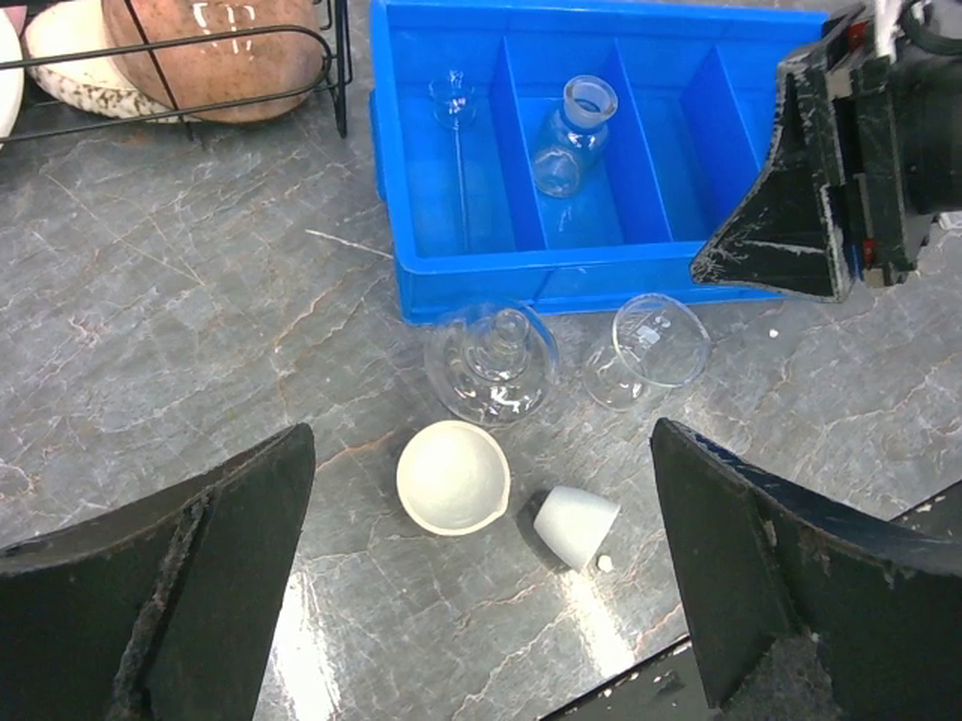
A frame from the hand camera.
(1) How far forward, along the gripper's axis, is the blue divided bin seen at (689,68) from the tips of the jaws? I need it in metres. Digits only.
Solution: 0.374
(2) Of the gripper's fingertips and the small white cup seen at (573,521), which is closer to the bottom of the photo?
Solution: the small white cup seen at (573,521)
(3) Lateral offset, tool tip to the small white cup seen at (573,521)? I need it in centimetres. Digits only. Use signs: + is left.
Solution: -4.9
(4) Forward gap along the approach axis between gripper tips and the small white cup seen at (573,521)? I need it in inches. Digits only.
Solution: 2.3
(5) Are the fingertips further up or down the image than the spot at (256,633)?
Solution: up
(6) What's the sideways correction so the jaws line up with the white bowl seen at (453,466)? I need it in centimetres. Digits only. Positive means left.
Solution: 1.9
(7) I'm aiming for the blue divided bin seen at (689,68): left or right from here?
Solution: right
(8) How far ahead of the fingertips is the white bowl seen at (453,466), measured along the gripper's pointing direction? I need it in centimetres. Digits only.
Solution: 9.2
